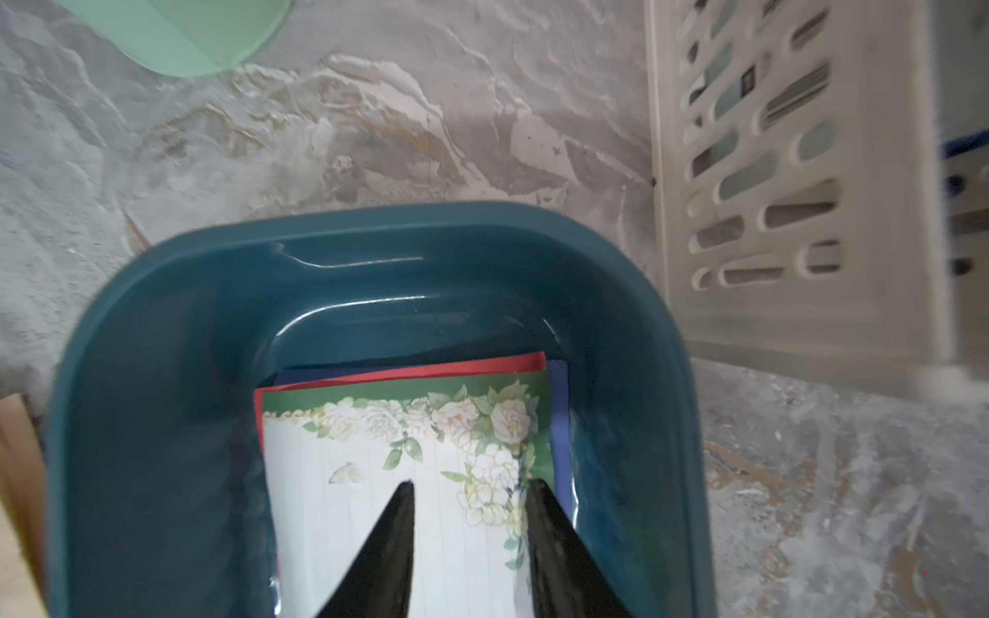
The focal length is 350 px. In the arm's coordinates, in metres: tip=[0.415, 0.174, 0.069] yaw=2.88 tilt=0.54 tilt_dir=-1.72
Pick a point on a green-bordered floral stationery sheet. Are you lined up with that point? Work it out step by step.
Green-bordered floral stationery sheet: at (458, 434)
Spot straight below the gripper: (483, 454)
Gap right in the image ≈ -0.010 m
Gap up in the image ≈ 0.007 m
Image right, in the arm's axes = (cos(yaw), sin(yaw)) = (cos(2.88), sin(2.88)) = (-0.966, 0.259)
Image up, in the arm's axes = (-sin(yaw), cos(yaw)) = (-0.259, -0.966)
Move = gap right × image right + gap up × image up = -0.010 × (-0.966, 0.259) + 0.007 × (-0.259, -0.966) = (0.008, -0.009) m
Target = tip + move = (0.415, 0.174) + (0.008, -0.009) = (0.423, 0.165) m
Length of the move = √(0.008² + (-0.009)²) = 0.012 m
Lined up (within 0.02 m)? 0.012 < 0.02, so yes
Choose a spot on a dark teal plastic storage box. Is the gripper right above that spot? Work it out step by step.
Dark teal plastic storage box: at (249, 297)
Spot straight below the gripper: (483, 454)
Gap right in the image ≈ -0.084 m
Gap up in the image ≈ 0.054 m
Image right, in the arm's axes = (cos(yaw), sin(yaw)) = (cos(2.88), sin(2.88)) = (-0.966, 0.259)
Image up, in the arm's axes = (-sin(yaw), cos(yaw)) = (-0.259, -0.966)
Move = gap right × image right + gap up × image up = -0.084 × (-0.966, 0.259) + 0.054 × (-0.259, -0.966) = (0.067, -0.074) m
Target = tip + move = (0.415, 0.174) + (0.067, -0.074) = (0.482, 0.100) m
Length of the move = √(0.067² + (-0.074)²) = 0.100 m
Lined up (within 0.02 m)? 0.100 ≥ 0.02, so no
